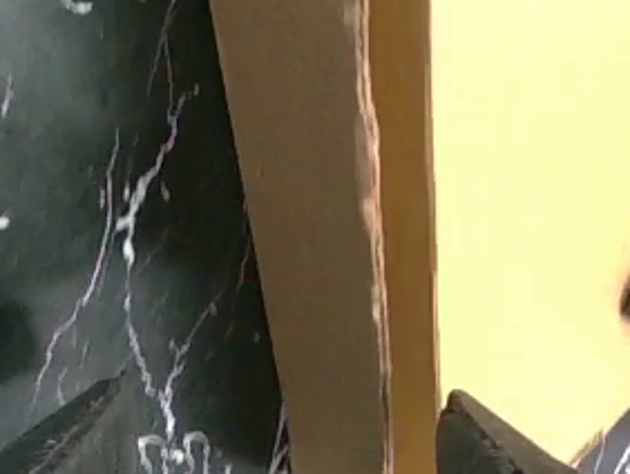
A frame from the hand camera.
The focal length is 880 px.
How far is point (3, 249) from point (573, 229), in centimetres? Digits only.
10.5
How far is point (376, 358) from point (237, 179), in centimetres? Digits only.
4.8
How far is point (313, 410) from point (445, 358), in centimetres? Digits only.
3.9
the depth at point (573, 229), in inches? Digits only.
6.8
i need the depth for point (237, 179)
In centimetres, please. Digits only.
17.4
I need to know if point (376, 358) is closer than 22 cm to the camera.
yes
